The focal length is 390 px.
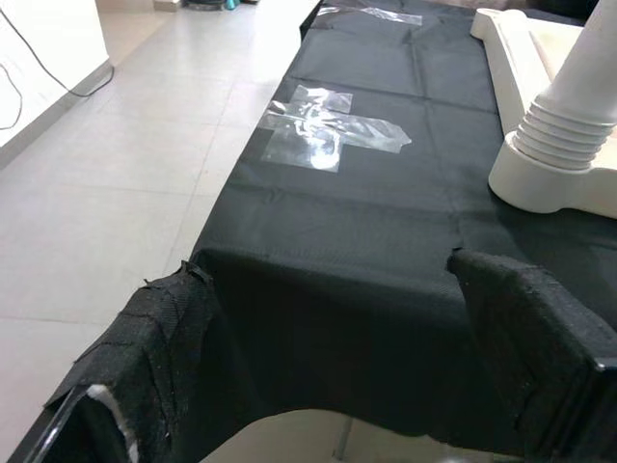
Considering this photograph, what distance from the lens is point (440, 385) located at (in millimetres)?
236

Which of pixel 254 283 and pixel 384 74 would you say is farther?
pixel 384 74

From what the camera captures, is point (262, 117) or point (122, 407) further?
point (262, 117)

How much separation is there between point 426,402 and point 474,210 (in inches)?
5.33

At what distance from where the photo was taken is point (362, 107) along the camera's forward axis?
0.384 m

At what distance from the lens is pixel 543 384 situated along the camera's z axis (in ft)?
0.225

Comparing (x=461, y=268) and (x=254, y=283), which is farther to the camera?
(x=254, y=283)

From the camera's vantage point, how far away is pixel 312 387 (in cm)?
24.9

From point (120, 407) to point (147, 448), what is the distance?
0.013m

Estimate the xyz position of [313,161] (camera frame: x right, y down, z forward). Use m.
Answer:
(0.001, -0.054, 0.298)

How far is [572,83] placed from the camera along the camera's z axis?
232mm

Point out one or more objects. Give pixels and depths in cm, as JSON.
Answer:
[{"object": "leg", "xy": [568, 125], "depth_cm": 23.8}]

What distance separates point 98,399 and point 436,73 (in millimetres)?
513

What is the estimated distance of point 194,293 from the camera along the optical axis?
0.289 feet

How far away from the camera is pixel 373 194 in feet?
0.908

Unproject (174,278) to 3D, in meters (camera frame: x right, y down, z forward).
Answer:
(-0.031, 0.010, 0.089)

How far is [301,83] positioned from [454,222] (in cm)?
23.3

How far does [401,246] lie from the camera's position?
0.240 metres
